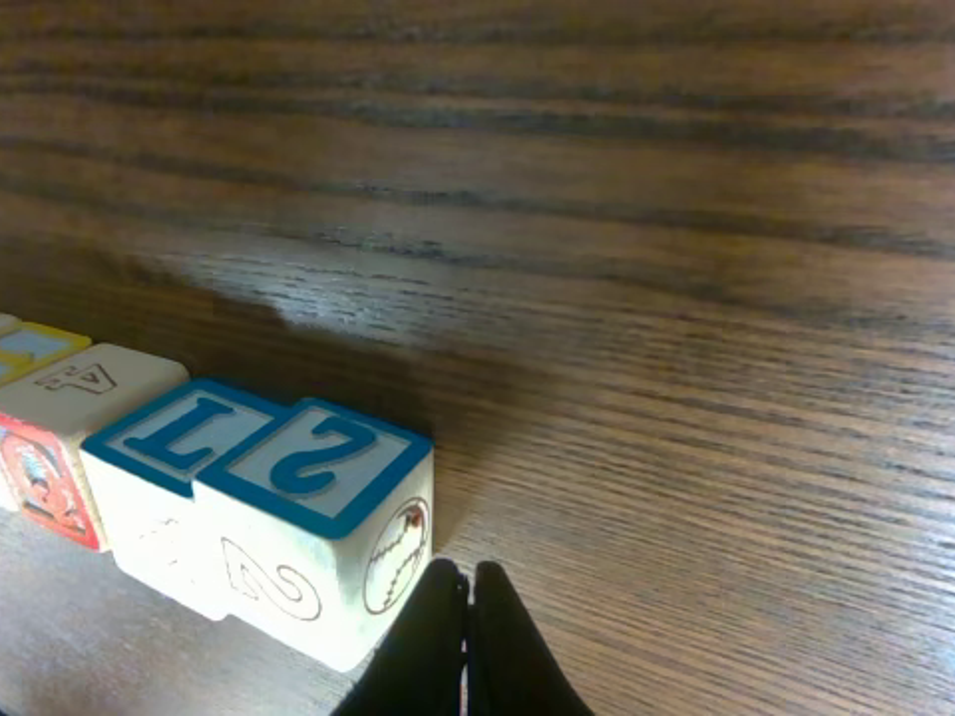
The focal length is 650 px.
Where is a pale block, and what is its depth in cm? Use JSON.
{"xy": [54, 406], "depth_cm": 12.6}
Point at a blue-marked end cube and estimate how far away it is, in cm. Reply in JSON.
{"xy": [315, 470], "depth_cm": 10.6}
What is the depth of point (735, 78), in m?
0.071
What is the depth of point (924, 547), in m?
0.083
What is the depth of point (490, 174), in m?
0.090
